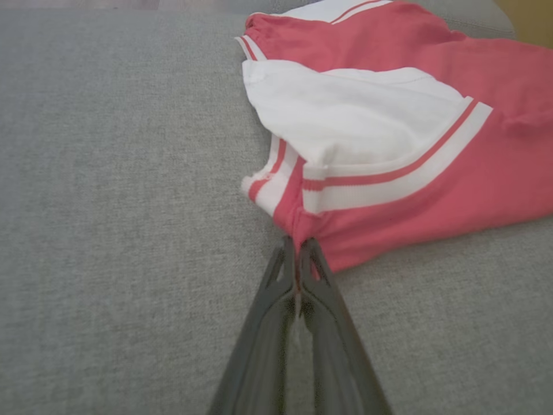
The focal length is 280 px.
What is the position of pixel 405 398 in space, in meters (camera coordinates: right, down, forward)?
(0.046, 0.069, 0.093)

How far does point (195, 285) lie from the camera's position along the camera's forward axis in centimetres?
10.8

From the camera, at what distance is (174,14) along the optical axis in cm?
24.8

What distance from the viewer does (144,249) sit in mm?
114

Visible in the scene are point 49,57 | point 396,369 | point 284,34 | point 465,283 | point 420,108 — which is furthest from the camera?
point 284,34

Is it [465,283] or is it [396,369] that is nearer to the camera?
[396,369]

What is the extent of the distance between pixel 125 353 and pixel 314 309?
0.221ft

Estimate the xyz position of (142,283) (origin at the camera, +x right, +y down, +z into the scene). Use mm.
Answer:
(-50, 28, 106)

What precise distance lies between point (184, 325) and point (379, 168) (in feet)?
0.32

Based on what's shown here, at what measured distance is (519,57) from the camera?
25.6 cm

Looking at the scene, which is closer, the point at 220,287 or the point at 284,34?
the point at 220,287

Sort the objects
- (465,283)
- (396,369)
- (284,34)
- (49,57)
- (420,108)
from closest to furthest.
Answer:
(396,369)
(465,283)
(420,108)
(49,57)
(284,34)

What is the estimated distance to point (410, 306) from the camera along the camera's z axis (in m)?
0.11

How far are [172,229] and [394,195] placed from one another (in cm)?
9.5

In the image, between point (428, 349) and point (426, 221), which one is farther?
point (426, 221)

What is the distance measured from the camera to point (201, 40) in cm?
21.8

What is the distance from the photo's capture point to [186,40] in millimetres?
216

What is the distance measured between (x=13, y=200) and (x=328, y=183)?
0.430ft

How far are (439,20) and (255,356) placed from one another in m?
0.33

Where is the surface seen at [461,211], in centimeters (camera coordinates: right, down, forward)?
(9.1, 0.2, 13.2)

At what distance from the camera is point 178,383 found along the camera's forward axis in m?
0.09

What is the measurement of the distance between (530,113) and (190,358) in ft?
0.88

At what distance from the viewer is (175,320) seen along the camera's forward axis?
10.0 cm
